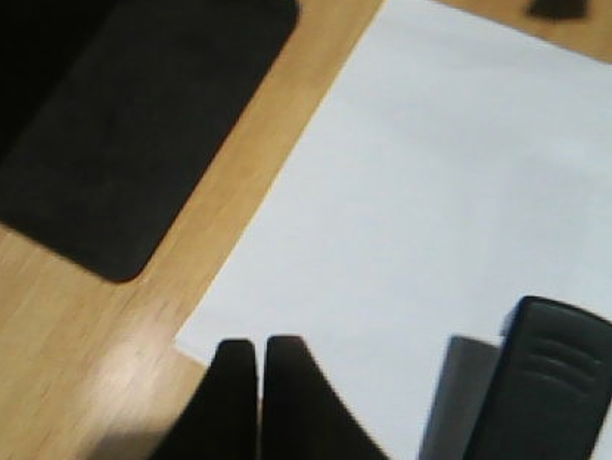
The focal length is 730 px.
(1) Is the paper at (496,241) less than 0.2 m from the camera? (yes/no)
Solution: no
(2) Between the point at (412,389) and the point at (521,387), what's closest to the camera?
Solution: the point at (521,387)
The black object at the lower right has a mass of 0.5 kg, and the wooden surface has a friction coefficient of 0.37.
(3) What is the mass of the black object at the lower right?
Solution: 0.5 kg
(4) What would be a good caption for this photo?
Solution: A white sheet and dark objects on a wooden table, seen from a gripper's camera.
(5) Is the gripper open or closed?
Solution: The gripper looks closed or nearly closed, with only a thin gap between its fingers.
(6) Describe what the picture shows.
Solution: A blurry view looks down on a wooden surface with a white sheet, a flat black item with rounded corners, a black object at the lower right, and dark gripper fingers at the bottom edge.
